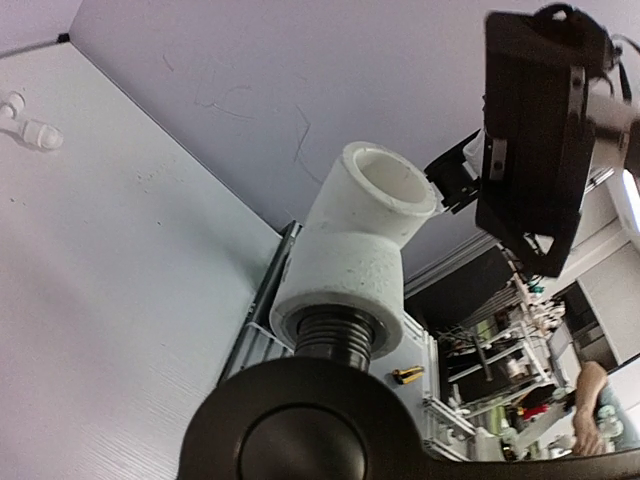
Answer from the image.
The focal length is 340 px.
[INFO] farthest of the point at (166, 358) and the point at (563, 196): the point at (166, 358)
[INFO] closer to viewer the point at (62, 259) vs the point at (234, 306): the point at (62, 259)
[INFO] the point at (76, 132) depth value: 48.3 cm
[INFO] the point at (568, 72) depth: 12.6 cm
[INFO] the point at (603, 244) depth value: 387.8 cm
